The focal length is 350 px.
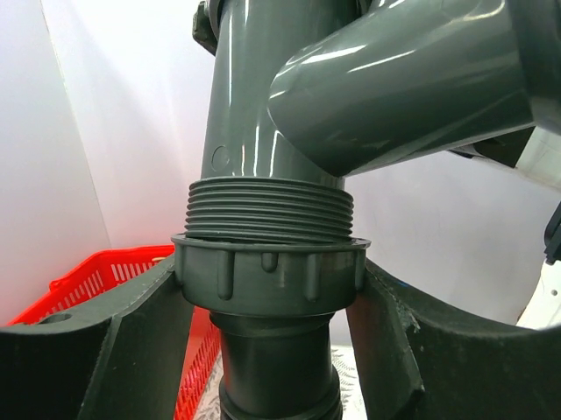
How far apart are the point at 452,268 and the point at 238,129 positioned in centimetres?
70.7

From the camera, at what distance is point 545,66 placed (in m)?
0.073

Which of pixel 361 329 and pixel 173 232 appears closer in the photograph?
pixel 361 329

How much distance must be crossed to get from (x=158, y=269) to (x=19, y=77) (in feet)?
2.401

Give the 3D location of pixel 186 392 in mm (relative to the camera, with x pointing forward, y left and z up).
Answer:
(604, 155, -318)

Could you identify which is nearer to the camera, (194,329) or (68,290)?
(194,329)

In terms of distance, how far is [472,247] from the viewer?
67.0 centimetres

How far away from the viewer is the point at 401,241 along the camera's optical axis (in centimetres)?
69.5

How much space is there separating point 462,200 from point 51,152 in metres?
0.819

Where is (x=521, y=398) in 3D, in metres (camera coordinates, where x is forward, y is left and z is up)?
(0.047, -0.034, -0.025)

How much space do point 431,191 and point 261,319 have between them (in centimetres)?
62.7

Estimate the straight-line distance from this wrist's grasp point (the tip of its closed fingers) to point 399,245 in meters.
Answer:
0.609

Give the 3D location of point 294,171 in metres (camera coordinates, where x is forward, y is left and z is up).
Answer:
(0.106, -0.007, 0.013)

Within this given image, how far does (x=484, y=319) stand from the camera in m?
0.075

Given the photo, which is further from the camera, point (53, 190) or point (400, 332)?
point (53, 190)

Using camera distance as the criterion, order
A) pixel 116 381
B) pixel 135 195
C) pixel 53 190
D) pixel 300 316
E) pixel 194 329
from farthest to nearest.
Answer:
1. pixel 135 195
2. pixel 53 190
3. pixel 194 329
4. pixel 300 316
5. pixel 116 381

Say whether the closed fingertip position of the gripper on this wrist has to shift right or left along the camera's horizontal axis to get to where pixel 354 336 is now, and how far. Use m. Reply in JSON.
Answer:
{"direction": "right", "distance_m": 0.031}

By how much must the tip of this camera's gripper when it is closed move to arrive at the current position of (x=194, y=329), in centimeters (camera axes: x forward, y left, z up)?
(48.8, 14.6, -19.9)

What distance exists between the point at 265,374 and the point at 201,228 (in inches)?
2.01

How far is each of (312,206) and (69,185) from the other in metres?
0.786

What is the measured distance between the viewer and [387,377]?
89 mm

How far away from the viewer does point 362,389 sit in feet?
0.377

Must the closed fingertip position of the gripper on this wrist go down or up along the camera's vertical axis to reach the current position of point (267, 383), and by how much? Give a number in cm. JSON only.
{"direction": "down", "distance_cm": 3.7}

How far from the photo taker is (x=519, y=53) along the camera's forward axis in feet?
0.239

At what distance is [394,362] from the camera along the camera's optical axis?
0.085 meters

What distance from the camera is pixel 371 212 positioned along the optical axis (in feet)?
2.250

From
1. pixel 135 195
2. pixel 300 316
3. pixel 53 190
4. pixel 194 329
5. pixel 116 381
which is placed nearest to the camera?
pixel 116 381
